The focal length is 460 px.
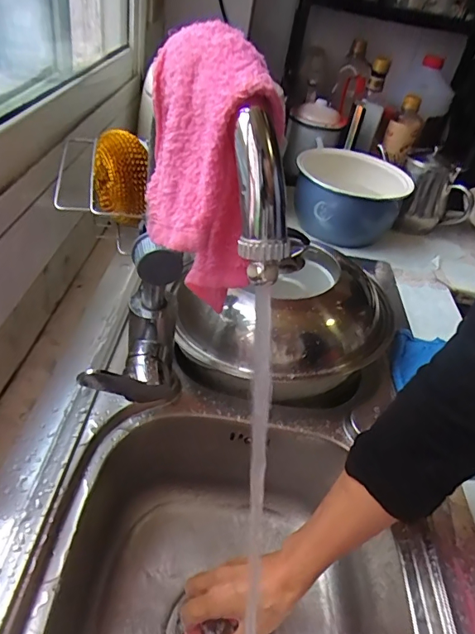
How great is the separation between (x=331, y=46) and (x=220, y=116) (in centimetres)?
103.8

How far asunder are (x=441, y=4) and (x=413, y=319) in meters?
0.70

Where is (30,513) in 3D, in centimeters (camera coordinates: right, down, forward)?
(-17.5, 16.6, 39.1)

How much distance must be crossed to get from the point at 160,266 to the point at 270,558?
11.92 inches

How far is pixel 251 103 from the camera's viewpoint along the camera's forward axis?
220mm

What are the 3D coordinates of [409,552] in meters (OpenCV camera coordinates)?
(0.161, 0.220, 0.434)

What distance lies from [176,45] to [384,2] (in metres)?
0.93

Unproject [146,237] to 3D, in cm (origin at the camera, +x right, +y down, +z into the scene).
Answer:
(-7.5, -6.6, 38.6)

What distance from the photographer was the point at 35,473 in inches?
16.57

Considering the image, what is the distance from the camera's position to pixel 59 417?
470 mm

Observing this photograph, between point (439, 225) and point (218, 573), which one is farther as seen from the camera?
point (439, 225)

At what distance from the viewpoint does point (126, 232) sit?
453 millimetres

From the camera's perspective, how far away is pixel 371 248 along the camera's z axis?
2.785 feet

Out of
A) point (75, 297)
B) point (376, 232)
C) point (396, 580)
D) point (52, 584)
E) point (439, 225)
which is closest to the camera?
point (52, 584)

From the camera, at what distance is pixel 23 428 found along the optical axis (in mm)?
451

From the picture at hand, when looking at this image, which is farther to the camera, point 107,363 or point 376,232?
point 376,232

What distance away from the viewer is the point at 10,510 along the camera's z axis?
1.282ft

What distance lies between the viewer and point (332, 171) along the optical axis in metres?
0.96

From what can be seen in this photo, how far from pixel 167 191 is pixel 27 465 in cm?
29.8

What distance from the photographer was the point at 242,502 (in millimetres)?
601

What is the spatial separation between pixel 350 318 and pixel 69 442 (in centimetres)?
36.4

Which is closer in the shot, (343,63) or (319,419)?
(319,419)

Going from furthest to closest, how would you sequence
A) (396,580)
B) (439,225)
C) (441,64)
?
1. (441,64)
2. (439,225)
3. (396,580)
